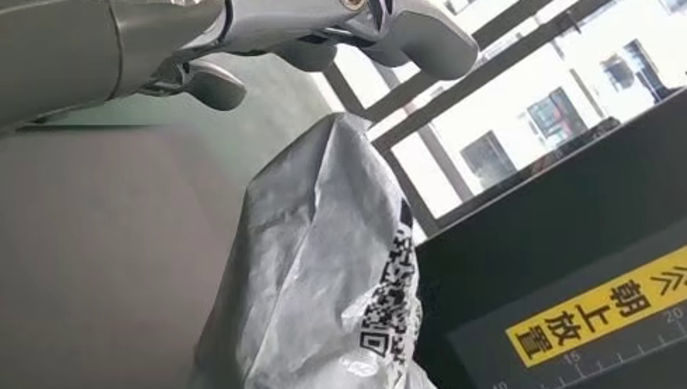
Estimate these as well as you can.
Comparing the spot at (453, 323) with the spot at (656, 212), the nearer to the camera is the spot at (656, 212).
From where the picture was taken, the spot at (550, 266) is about 0.283 meters away.
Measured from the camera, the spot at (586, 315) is 0.278 meters away.
